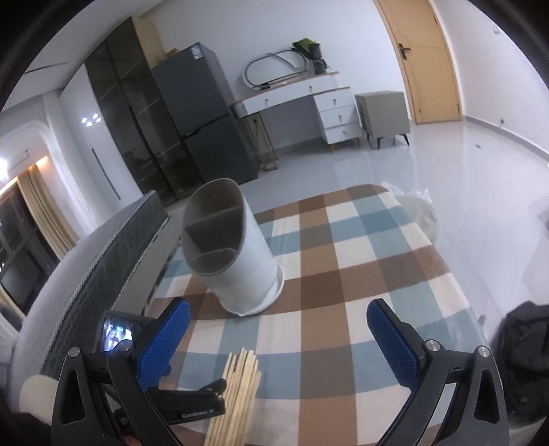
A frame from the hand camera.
the surface at (336, 296) distance to camera (centimetres):
28.7
the surface at (292, 279) depth estimate (centimetres):
34.1
the surface at (331, 60) z-depth (centimetres):
152.9
camera depth of the surface at (289, 177) (centimetres):
164.3
the surface at (263, 289) camera range (centimetres):
29.0
distance the surface at (183, 90) to the surface at (263, 289) (centimetres):
181.5
closer one (the surface at (145, 226), the surface at (183, 90)):
surface at (145, 226)
